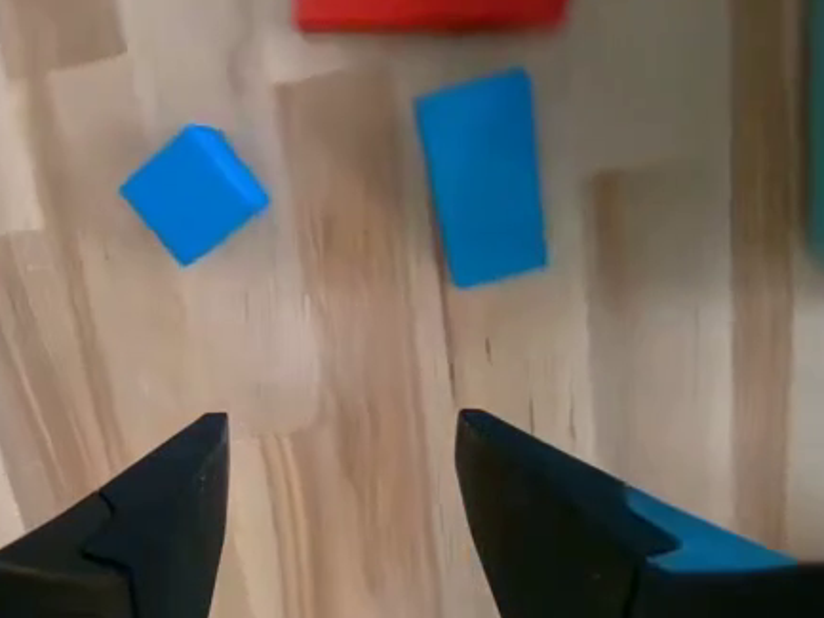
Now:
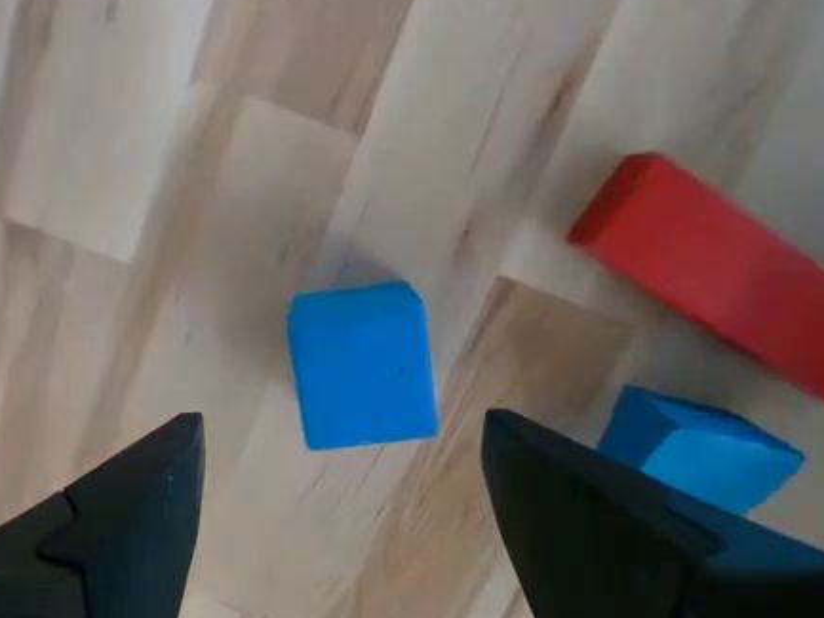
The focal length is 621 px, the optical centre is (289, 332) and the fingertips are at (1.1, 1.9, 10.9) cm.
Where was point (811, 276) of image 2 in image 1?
out of view
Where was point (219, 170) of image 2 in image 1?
[59, 131]
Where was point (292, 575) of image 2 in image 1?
[275, 387]
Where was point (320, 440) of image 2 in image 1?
[189, 256]
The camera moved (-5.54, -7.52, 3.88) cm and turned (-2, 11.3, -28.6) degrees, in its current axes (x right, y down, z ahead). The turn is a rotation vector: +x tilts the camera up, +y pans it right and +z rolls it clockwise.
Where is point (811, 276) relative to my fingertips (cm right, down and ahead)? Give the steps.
In image 1: out of view, so can't triangulate
Estimated depth ≈ 13.6 cm
Right of the camera ≈ 11.6 cm
Down from the camera ≈ -1.3 cm
Offset = (right, down, depth) − fingertips = (11.6, -1.3, 13.6) − (1.1, 1.9, 10.9) = (10.5, -3.2, 2.7) cm
Between the fingers? no
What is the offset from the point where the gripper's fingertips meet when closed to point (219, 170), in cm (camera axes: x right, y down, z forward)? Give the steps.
In image 1: (59, 131)
Lens distortion: small
Corrected for the turn = (59, 131) rotated by (2, -11.3, 28.6) degrees = (56, -36)
Disparity in y = -36 − 170 = -206 px
Pixels from centre = -36 − 332 = -368 px
Depth = (focal length × move down − pixels from centre × move ahead) / disparity = (621 × (-7.52) − (-368) × 3.88) / (-206) = (-4669.92 − (-1427.84)) / (-206) = -3242.08 / (-206) = 15.7 cm
Right of the camera = (x − centre x) × depth / focal length = (219 − 289) × 15.7 / 621 = -1.8 cm
Down from the camera = (y − centre y) × depth / focal length = (170 − 332) × 15.7 / 621 = -4.1 cm
Offset = (right, down, depth) − fingertips = (-1.8, -4.1, 15.7) − (1.1, 1.9, 10.9) = (-2.9, -6.0, 4.8) cm
Between the fingers? no
